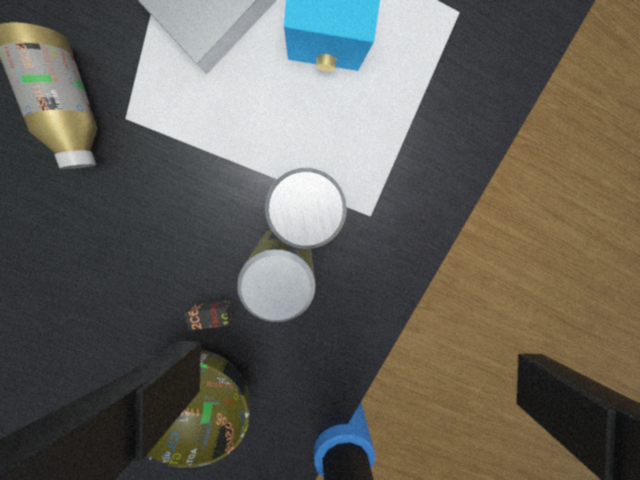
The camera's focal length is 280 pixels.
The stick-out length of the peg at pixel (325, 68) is 9 mm.
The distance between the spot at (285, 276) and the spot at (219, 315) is 159 mm.
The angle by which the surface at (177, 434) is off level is 58°.
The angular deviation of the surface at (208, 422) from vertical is 46°.
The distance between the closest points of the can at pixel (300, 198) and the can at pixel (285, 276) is 5 mm.
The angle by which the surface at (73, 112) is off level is 60°.
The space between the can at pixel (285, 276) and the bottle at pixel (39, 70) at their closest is 188 mm.
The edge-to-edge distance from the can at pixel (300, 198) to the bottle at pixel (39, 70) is 191 mm.
